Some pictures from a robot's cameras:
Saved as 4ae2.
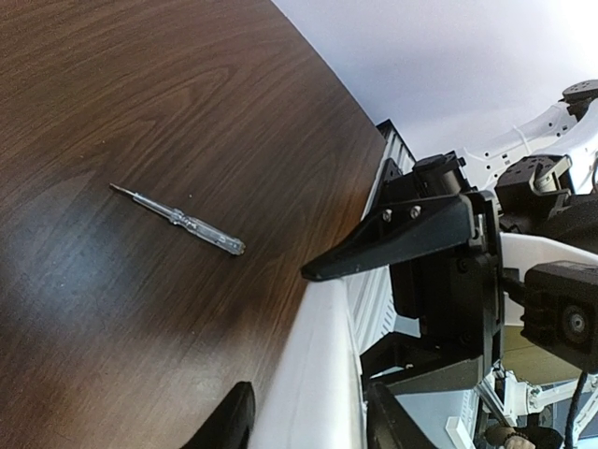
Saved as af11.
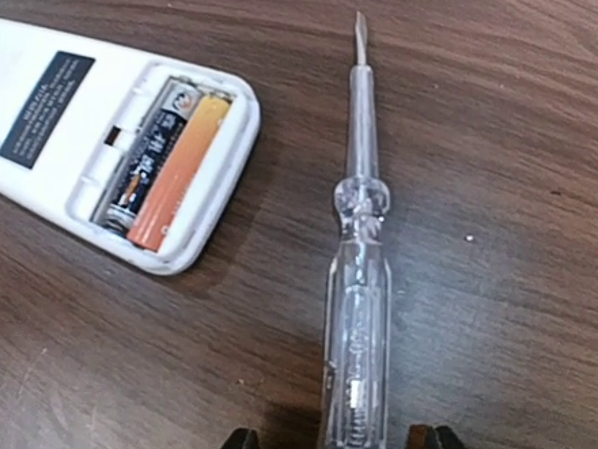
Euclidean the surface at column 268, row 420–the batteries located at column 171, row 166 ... 0.07 meters
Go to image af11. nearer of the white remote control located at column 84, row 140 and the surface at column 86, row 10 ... the white remote control located at column 84, row 140
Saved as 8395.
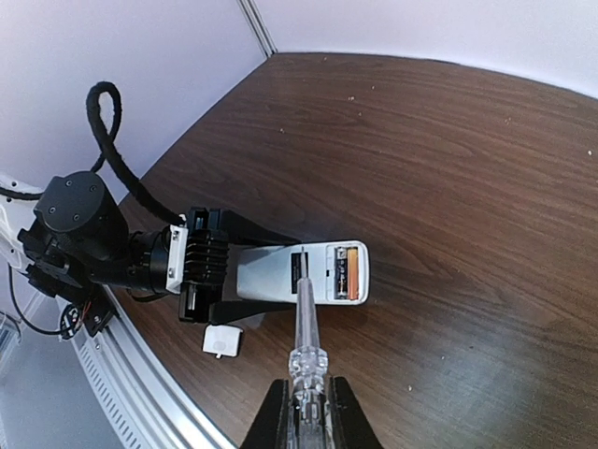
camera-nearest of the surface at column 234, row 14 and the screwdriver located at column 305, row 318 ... the screwdriver located at column 305, row 318
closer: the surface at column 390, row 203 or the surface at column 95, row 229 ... the surface at column 95, row 229
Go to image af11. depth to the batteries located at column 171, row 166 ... 0.11 meters
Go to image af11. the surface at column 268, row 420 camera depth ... 0.10 meters
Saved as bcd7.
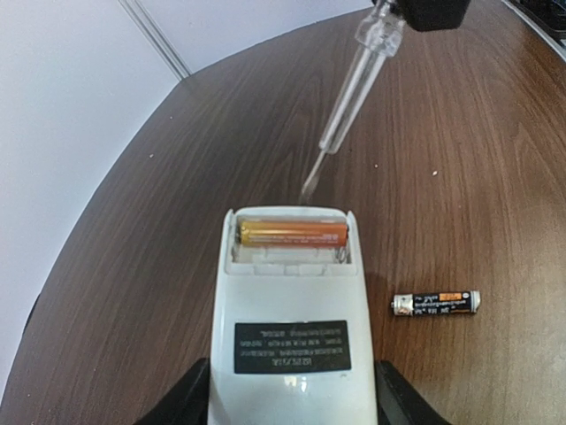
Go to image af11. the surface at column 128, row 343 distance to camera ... 0.11 meters
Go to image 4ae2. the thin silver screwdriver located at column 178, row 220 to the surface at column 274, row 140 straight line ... 0.18 meters
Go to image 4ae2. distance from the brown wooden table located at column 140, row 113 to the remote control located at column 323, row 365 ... 0.28 meters
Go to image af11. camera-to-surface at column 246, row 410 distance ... 0.11 meters
